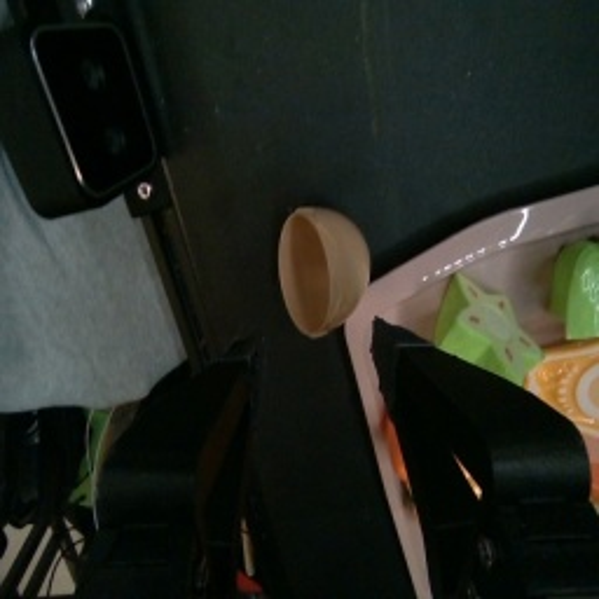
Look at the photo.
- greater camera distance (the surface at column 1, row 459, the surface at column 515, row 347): the surface at column 1, row 459
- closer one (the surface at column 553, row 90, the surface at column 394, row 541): the surface at column 553, row 90
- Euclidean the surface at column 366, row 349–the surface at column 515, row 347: 71mm
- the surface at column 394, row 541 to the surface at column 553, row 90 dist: 232mm
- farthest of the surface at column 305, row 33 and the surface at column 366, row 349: the surface at column 366, row 349
